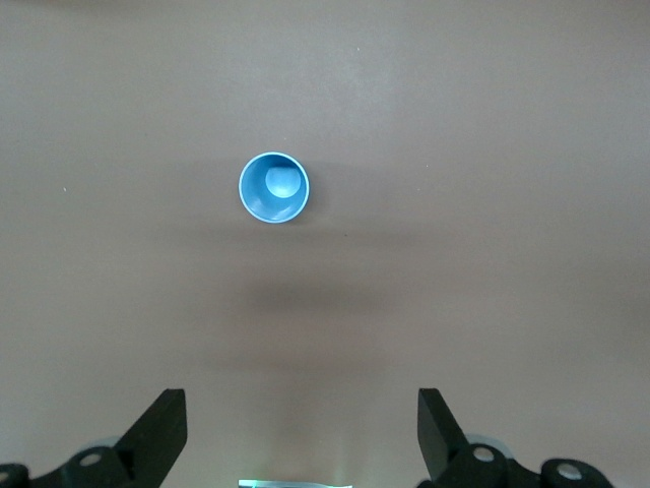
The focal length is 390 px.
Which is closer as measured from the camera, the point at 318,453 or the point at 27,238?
the point at 27,238

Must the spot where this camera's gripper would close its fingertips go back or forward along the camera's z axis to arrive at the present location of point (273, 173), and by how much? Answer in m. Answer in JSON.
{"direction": "forward", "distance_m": 0.384}

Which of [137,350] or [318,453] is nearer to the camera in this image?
[137,350]

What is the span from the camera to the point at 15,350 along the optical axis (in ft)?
2.036

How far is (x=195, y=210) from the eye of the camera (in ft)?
1.845

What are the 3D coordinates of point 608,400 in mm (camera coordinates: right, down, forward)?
(473, 255, 658)

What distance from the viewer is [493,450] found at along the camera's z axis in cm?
10.4

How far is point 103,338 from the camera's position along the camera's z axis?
617 millimetres

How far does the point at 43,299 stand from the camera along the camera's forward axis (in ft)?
1.959

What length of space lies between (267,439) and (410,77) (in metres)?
0.614

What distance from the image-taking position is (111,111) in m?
0.522

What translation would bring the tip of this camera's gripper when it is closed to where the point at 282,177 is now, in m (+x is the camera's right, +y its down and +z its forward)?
(-0.053, -0.161, 0.384)

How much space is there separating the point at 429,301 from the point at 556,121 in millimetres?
306

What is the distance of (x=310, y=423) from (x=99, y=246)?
438mm

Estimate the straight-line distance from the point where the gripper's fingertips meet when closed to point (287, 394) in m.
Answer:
0.520

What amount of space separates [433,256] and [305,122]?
266 mm

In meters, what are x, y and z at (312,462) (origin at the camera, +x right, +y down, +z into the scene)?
(-0.028, 0.376, 0.688)

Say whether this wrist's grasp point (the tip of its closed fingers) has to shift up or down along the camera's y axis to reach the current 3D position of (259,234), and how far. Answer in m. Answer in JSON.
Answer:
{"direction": "up", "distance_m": 0.083}

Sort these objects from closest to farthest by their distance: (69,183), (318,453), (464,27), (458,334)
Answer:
(464,27), (69,183), (458,334), (318,453)

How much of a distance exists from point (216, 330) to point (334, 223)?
25.1cm

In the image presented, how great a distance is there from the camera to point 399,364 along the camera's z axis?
2.079ft

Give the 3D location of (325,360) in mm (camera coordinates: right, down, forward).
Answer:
(-4, 179, 631)

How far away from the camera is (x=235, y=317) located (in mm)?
609

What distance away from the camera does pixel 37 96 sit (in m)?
0.516

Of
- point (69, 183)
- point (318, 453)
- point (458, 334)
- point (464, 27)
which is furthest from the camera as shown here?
point (318, 453)

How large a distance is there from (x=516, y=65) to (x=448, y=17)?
0.358ft

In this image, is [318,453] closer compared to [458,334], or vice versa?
[458,334]
